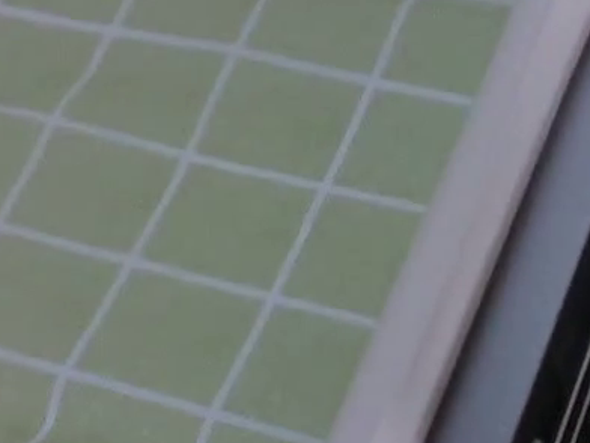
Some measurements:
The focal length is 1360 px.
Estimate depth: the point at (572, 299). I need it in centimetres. 19.7 cm
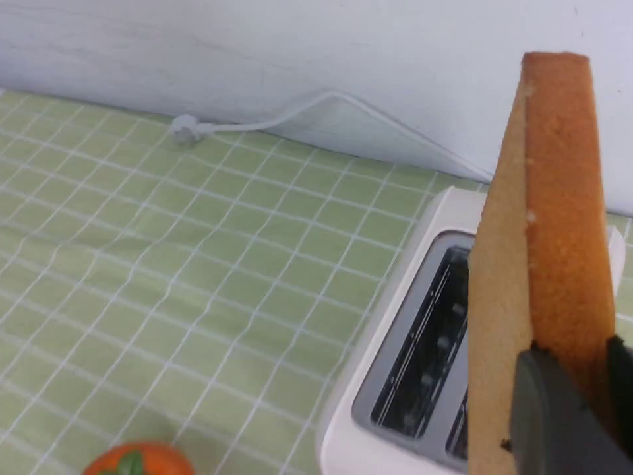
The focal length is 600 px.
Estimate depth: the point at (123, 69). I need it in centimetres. 74.2 cm
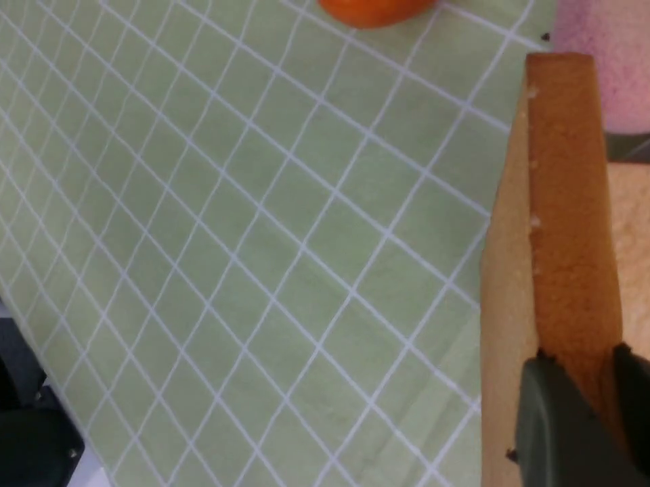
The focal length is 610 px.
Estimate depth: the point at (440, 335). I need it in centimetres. 31.6 cm
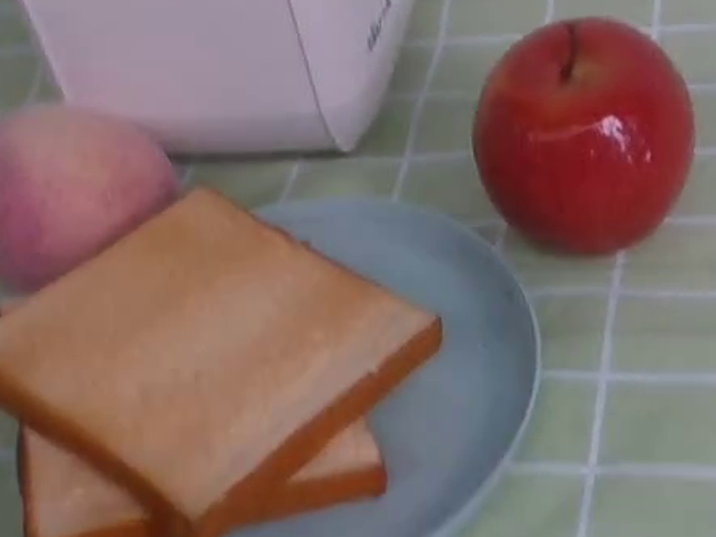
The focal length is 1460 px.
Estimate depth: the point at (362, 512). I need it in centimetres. 47.8 cm
